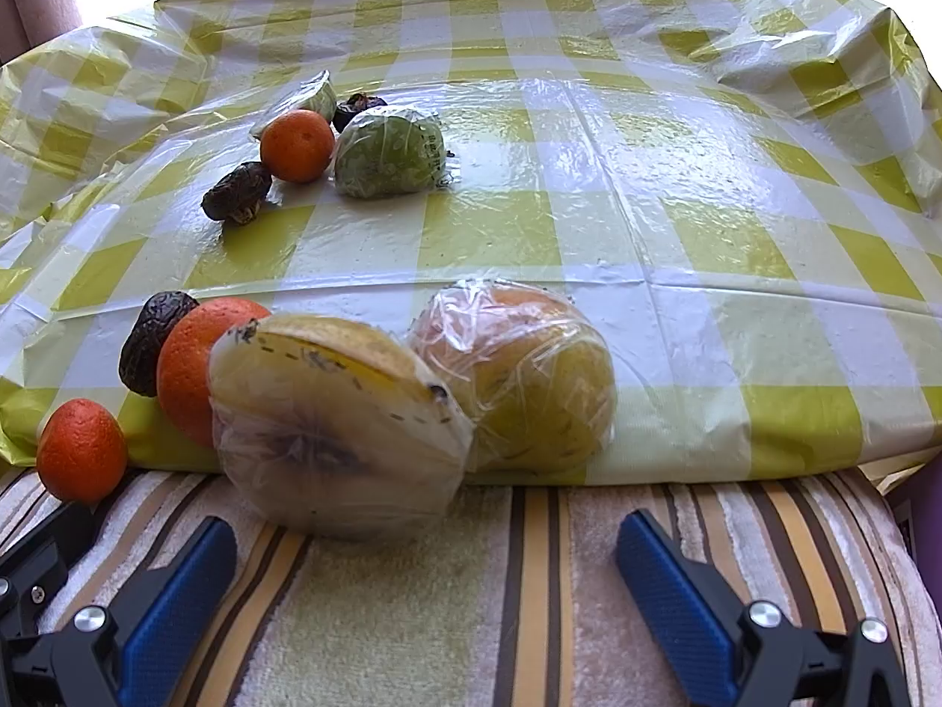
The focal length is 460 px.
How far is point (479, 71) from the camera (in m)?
0.32
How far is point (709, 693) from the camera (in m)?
0.06
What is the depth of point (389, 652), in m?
0.08
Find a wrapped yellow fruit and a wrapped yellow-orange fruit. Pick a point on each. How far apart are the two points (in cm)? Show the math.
Wrapped yellow fruit: at (341, 426), depth: about 9.1 cm
Wrapped yellow-orange fruit: at (513, 376), depth: about 10.6 cm
Gap in the image plane: about 3.9 cm
Depth gap = 10.6 - 9.1 = 1.5 cm
Distance = sqrt(gap in the image plane^2 + depth gap^2) = sqrt(3.9^2 + 1.5^2) = 4.2 cm
